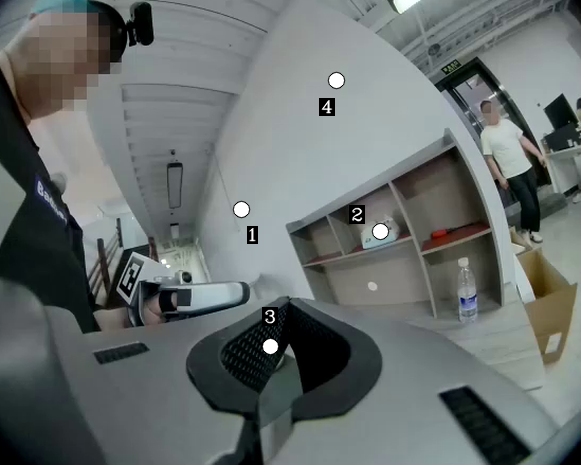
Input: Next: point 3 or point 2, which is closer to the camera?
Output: point 3
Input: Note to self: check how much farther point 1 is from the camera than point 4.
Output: 107.1 centimetres
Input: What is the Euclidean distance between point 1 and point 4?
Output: 142.6 centimetres
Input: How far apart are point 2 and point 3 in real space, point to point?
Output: 60.7 centimetres
